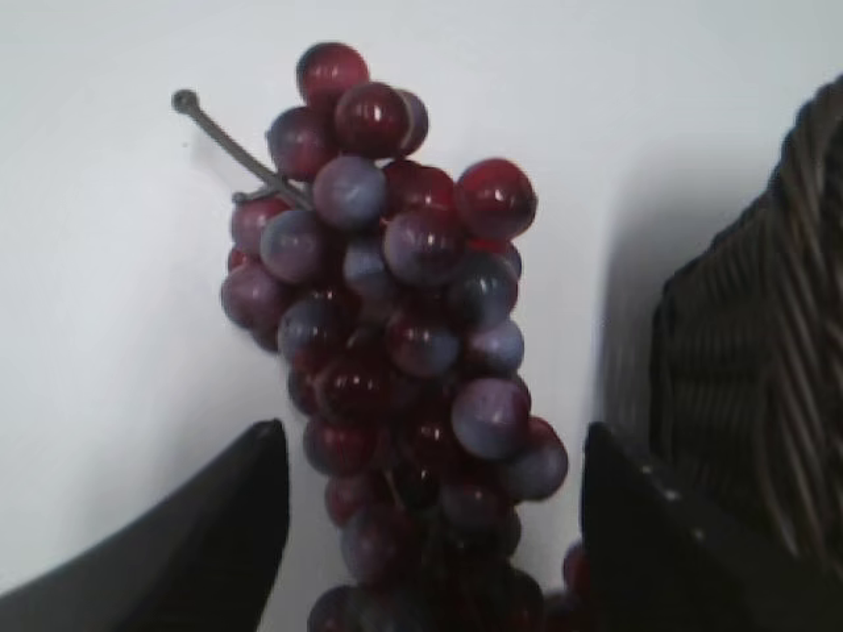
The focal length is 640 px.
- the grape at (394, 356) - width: 1.7 cm
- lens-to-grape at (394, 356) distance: 15.2 cm
